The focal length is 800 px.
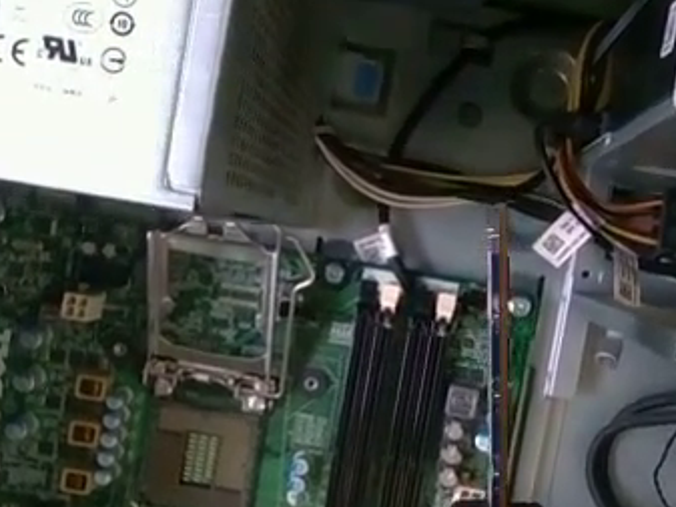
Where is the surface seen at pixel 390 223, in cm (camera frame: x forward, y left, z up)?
(31.2, -2.1, 1.2)

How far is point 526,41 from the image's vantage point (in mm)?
307

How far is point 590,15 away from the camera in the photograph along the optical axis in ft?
0.944

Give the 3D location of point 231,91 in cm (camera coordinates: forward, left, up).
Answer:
(17.7, 2.2, 3.5)

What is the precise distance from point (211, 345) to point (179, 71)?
0.532ft

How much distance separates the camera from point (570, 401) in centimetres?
31.0

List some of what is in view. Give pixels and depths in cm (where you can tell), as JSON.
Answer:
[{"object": "ram", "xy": [496, 363]}, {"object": "open processor socket", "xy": [215, 371], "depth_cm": 30.7}]

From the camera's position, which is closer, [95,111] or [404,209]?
[95,111]

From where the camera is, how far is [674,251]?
0.266 m

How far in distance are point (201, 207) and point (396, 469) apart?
6.55 inches

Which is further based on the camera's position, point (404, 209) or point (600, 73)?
point (404, 209)

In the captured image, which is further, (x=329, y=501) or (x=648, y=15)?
(x=329, y=501)

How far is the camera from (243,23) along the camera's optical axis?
17.6cm

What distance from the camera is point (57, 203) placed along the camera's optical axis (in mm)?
322

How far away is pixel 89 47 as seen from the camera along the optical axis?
0.556ft

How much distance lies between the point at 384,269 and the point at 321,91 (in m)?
0.070

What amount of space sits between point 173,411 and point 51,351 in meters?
0.053

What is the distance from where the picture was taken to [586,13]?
28.5 centimetres
